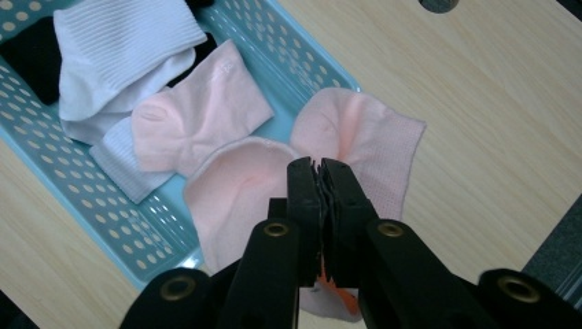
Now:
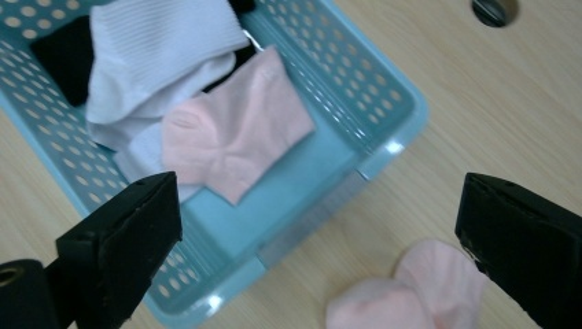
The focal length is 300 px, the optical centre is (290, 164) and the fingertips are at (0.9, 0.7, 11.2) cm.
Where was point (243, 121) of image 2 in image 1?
[206, 112]
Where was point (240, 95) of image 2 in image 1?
[202, 88]
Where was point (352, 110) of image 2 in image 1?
[306, 96]
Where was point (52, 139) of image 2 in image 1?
[28, 137]
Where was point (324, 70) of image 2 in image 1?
[280, 61]
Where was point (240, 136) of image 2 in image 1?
[205, 125]
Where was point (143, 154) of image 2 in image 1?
[116, 146]
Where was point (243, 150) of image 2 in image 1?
[208, 138]
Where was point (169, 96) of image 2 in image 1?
[136, 92]
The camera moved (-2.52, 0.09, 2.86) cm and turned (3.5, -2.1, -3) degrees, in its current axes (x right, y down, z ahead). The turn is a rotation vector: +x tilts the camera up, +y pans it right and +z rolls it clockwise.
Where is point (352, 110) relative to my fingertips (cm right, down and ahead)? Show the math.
Same point in image 1: (306, 96)
Lens distortion: small
With the camera's turn undone = (306, 96) rotated by (-3.5, 2.1, 3) degrees = (320, 116)
Parallax in x = 320 - 352 = -32 px
Pixels from centre = 320 - 290 = 30 px
Depth = (focal length × move right - pixels from centre × move ahead) / parallax = (300 × (-2.52) - 30 × 2.86) / (-32) = (-756 - 85.8) / (-32) = -841.8 / (-32) = 26.3 cm
Right of the camera = (x - centre x) × depth / focal length = (352 - 290) × 26.3 / 300 = 5.4 cm
Down from the camera = (y - centre y) × depth / focal length = (110 - 164) × 26.3 / 300 = -4.7 cm
Offset = (right, down, depth) - fingertips = (5.4, -4.7, 26.3) - (0.9, 0.7, 11.2) = (4.5, -5.4, 15.1) cm
Between the fingers? no
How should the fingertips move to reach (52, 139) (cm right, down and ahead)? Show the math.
Same point in image 1: (28, 137)
Lens distortion: small
With the camera's turn undone = (28, 137) rotated by (-3.5, 2.1, 3) degrees = (49, 143)
Parallax in y = 143 - 139 = 4 px, too small to triangulate
Estimated depth ≈ 20.0 cm
Right of the camera ≈ -16.1 cm
Down from the camera ≈ -1.7 cm
Offset = (right, down, depth) - fingertips = (-16.1, -1.7, 20.0) - (0.9, 0.7, 11.2) = (-17.0, -2.4, 8.8) cm
Between the fingers? no
